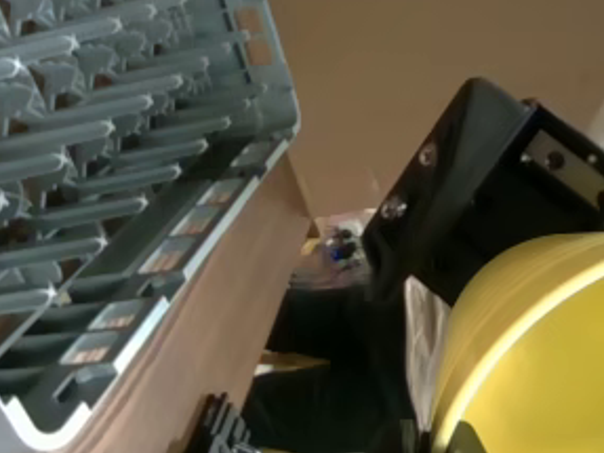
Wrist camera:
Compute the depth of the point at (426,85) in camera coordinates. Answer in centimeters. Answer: 86.9
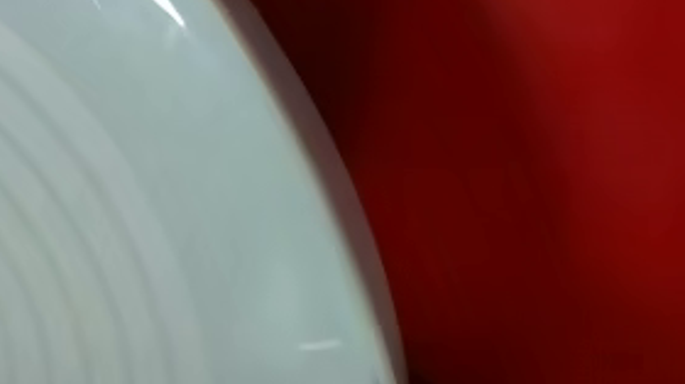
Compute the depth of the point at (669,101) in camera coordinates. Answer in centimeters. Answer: 7.9
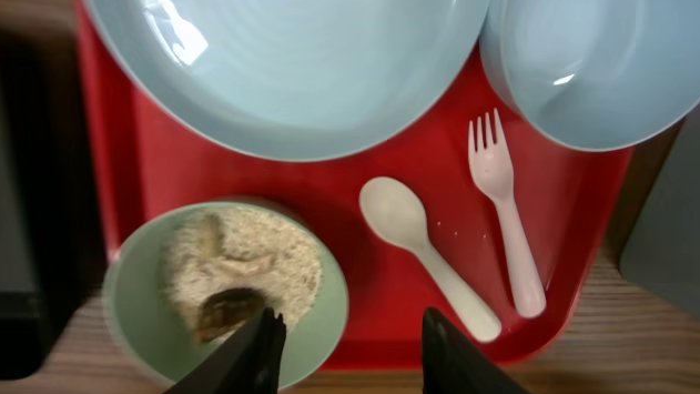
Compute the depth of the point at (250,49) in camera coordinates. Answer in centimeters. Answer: 18.8
